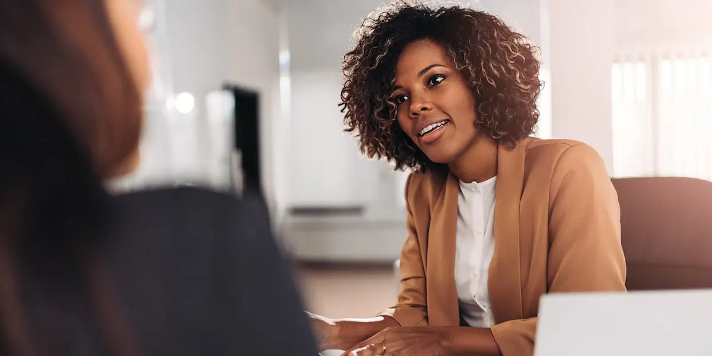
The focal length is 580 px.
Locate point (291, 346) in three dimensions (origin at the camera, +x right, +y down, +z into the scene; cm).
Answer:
(-3, 8, 29)

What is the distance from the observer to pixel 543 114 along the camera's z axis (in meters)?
1.38

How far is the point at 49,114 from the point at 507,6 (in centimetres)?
131

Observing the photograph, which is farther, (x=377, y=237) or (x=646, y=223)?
(x=377, y=237)

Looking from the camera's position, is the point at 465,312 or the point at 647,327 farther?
the point at 465,312

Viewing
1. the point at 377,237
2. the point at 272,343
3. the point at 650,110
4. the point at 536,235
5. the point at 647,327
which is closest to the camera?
the point at 272,343

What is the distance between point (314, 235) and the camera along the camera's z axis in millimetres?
4230

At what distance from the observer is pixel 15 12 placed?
0.79ft

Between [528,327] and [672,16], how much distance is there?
1.49m

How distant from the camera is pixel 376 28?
3.67 feet

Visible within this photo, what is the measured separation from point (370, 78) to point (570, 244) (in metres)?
0.48

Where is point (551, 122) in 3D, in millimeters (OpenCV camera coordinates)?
(457, -130, 1362)

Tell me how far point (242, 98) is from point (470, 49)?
3146mm

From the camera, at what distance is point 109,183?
0.28 metres

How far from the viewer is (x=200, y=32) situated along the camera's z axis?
3.52 m

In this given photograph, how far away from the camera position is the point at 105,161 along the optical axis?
0.27m

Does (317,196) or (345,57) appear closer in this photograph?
(345,57)

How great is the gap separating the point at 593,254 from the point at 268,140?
337cm

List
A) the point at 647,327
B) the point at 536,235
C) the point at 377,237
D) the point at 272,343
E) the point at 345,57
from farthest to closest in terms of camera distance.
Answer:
the point at 377,237, the point at 345,57, the point at 536,235, the point at 647,327, the point at 272,343

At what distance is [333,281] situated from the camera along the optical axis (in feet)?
12.0

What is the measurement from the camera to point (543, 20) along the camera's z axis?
1334mm

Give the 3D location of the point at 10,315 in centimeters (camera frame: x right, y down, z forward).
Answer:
(-15, 6, 26)

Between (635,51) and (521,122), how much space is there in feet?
8.07
